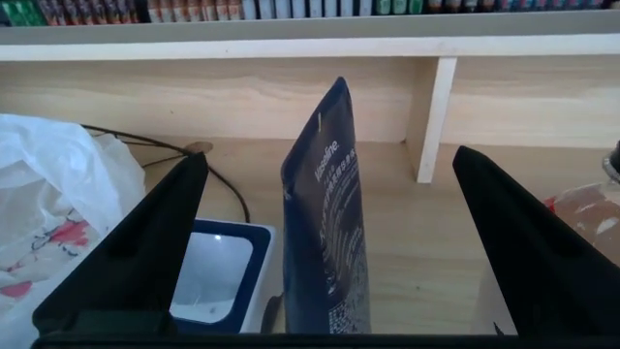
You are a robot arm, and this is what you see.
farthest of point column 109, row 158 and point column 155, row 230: point column 109, row 158
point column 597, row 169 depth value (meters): 0.42
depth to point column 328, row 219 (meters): 0.12
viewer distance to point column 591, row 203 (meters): 0.10
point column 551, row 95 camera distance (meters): 0.43
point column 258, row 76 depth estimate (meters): 0.47
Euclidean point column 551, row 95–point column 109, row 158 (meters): 0.57
